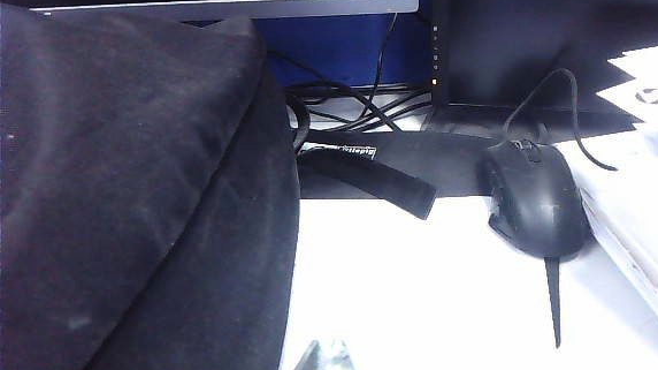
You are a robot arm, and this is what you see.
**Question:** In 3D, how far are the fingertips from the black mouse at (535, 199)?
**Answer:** Roughly 0.285 m.

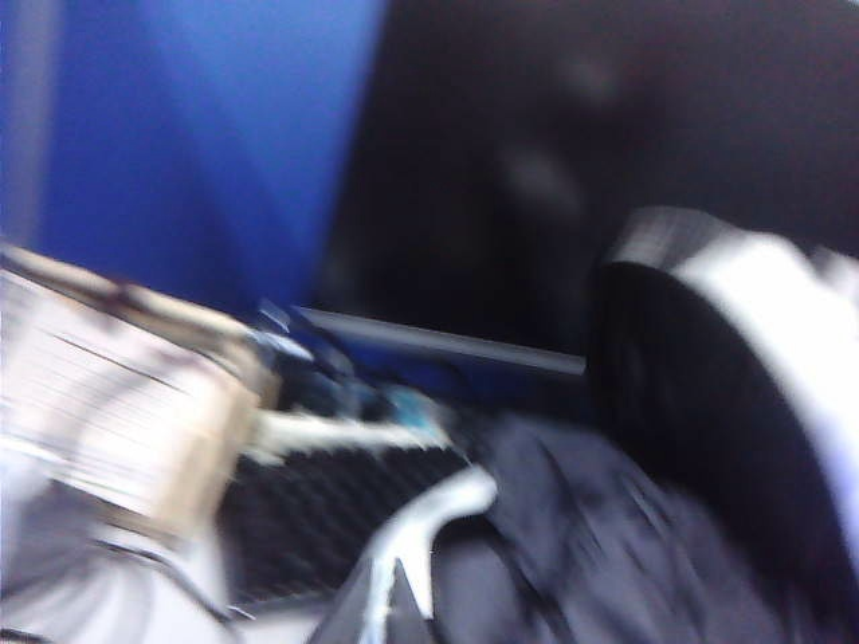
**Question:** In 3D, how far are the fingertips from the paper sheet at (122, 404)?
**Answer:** Roughly 0.376 m.

